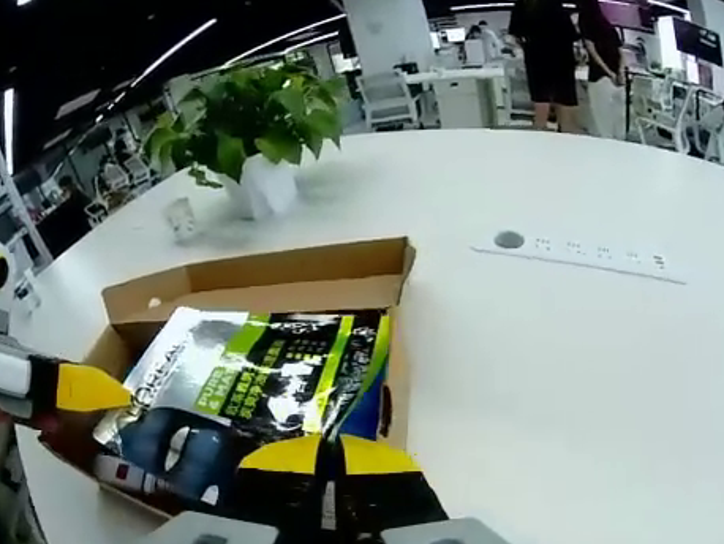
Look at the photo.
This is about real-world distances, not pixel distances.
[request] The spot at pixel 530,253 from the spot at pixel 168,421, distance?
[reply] 39 centimetres
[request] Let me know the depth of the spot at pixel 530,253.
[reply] 36 centimetres
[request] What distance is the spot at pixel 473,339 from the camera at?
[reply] 29 centimetres
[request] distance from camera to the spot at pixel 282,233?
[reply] 55 centimetres
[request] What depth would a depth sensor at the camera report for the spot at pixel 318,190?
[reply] 68 centimetres
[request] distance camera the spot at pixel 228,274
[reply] 40 centimetres
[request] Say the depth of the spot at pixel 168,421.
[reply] 14 centimetres
